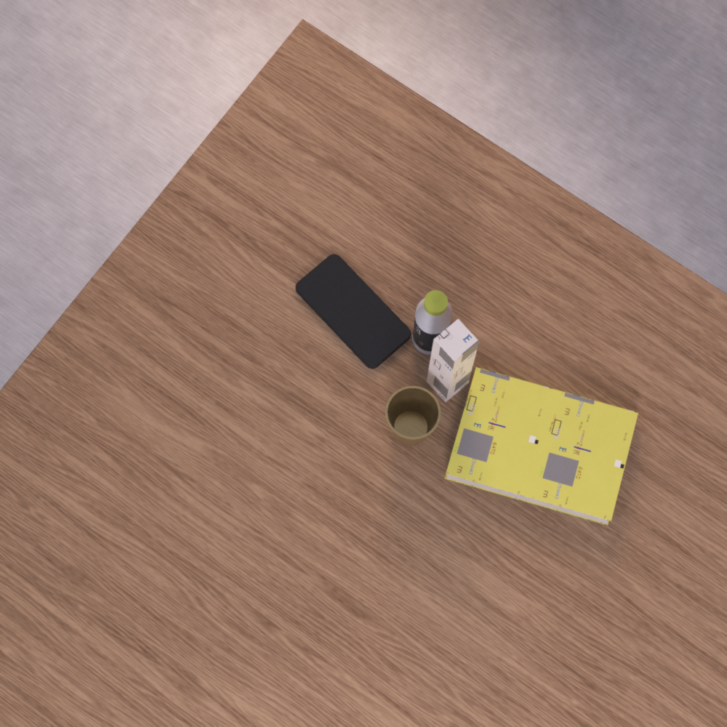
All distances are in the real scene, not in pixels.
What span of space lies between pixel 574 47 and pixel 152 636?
1701mm

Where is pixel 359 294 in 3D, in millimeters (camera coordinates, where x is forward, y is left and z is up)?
(2225, 5, 94)

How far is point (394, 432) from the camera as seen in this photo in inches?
82.64

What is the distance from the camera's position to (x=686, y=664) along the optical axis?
6.861ft

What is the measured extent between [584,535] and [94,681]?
65.3 cm

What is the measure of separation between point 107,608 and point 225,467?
23.7 centimetres

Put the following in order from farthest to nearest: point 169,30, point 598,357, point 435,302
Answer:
point 169,30
point 598,357
point 435,302

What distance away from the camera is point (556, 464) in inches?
84.16

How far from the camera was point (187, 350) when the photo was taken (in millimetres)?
2207

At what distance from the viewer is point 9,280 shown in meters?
3.14

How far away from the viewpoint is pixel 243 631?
2.10 meters

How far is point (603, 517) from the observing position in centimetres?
211.8

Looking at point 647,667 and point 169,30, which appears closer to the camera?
point 647,667

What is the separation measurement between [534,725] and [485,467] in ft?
1.09

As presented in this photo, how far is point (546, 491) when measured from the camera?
6.978ft

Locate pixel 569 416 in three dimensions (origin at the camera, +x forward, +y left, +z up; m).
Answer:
(2.157, -0.270, -0.069)

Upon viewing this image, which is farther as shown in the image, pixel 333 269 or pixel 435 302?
pixel 333 269
